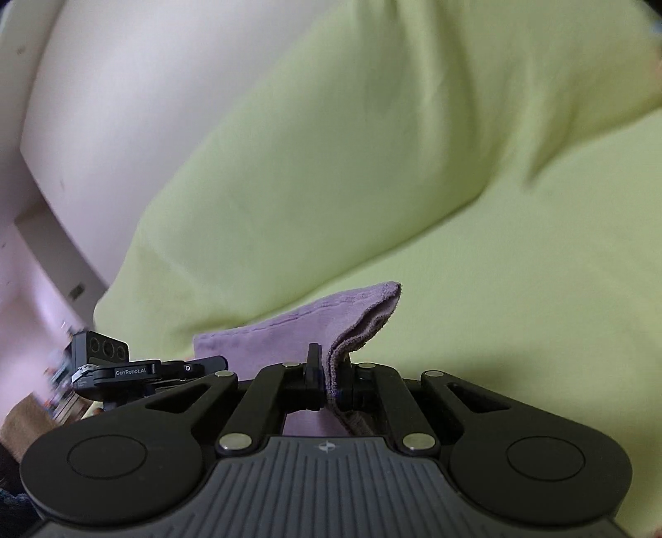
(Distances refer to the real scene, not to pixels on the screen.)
Let me check the distance from the spot at column 596, row 345 to the spot at column 221, row 281. 77.4 cm
For the spot at column 436, row 278 and the spot at column 339, row 253, whose distance to the camera is larger? The spot at column 339, row 253
The spot at column 469, row 170: less than 70 cm from camera? (Y/N) Y
How far away does the spot at column 221, row 281 sit from the point where this was shot? 76.3 cm
Tell me how far it is between the spot at column 339, row 253 and the spot at column 436, row 278. 24.1 cm
Can you tell me which is farther away, the spot at column 596, row 345 or the spot at column 468, row 207? The spot at column 468, row 207
